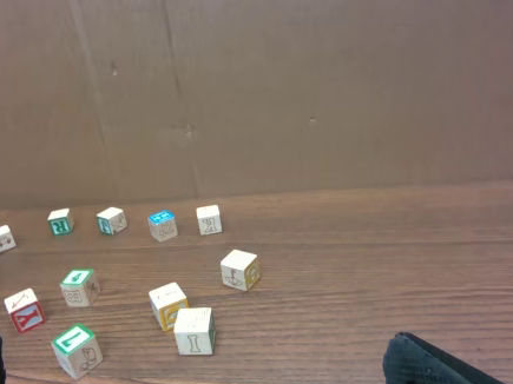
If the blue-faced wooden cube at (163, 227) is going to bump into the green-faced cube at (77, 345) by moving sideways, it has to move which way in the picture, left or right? left
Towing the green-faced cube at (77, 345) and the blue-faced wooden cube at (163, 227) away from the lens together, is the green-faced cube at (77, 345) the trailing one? yes
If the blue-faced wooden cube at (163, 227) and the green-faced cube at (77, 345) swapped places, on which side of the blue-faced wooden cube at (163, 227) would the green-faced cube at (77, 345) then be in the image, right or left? right
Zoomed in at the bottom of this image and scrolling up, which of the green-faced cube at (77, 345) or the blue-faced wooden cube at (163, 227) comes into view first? the green-faced cube
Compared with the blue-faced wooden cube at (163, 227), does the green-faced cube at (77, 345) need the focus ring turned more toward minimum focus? yes
